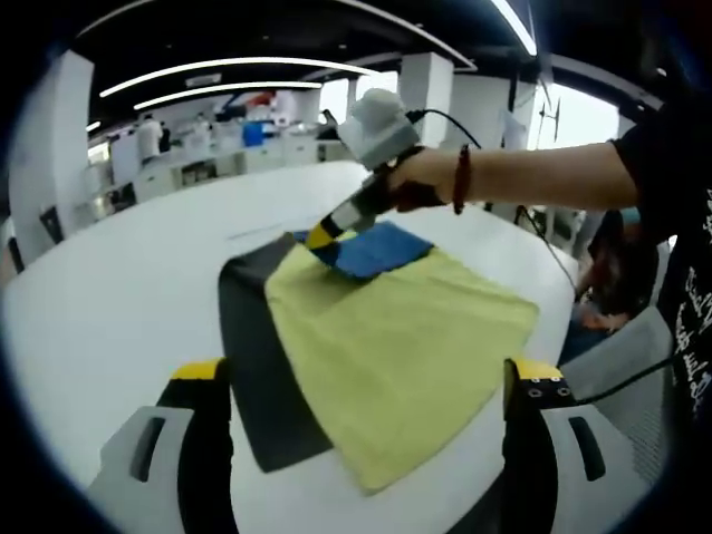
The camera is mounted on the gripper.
**Question:** what is the distance from camera to the spot at <189, 163> minus the distance to the spot at <529, 389>
Give it in inches. Roughly is fine. Spell it out.
**Answer:** sixty-three inches

**Question:** how far is it the spot at <510, 281> to the spot at <529, 389>
Give it in inches. Roughly is fine. Spell it out.
**Answer:** sixteen inches

**Question:** how much farther is the spot at <441, 210> compared to the spot at <338, 466>
Give it in inches. Roughly is fine. Spell it out.
**Answer:** twenty inches

**Question:** What's the distance to the spot at <475, 80> from the camera position? Give it in inches. Roughly is fine. Spell it out.
**Answer:** one hundred seventeen inches

**Question:** Tell me how far into the scene the spot at <510, 281> sits, measured from the camera. Give it in inches. Roughly is fine. Spell it out.
**Answer:** fifteen inches

**Question:** Tell me if the spot at <423, 91> is nearer to the camera than 300 inches. Yes or no?
**Answer:** yes

